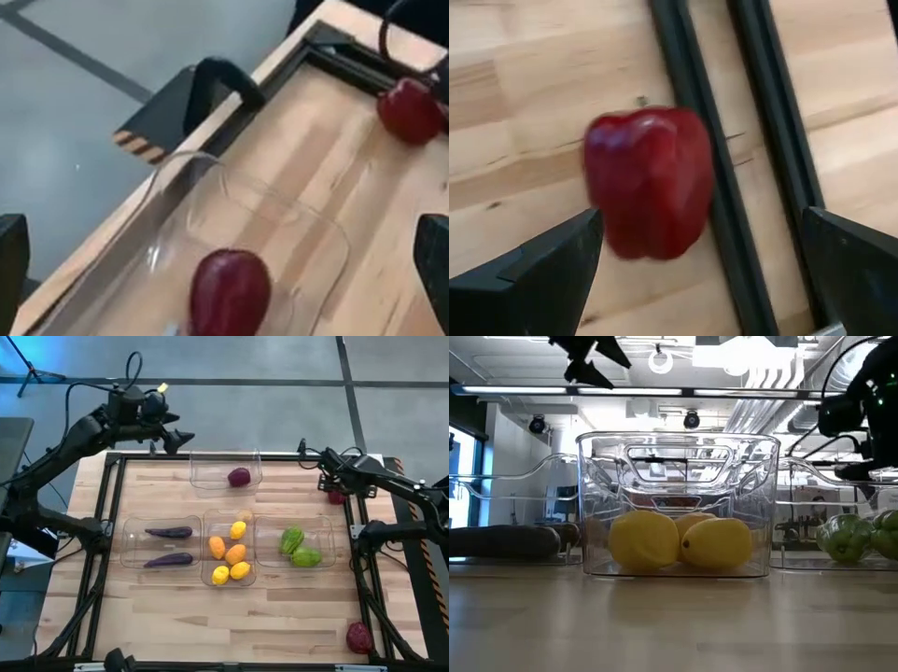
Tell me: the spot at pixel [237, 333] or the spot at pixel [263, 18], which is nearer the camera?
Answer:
spot at pixel [237, 333]
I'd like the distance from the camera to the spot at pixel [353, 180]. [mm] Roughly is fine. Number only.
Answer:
616
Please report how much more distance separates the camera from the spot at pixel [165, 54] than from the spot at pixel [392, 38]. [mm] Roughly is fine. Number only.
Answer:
1233
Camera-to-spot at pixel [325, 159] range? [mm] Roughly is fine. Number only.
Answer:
630
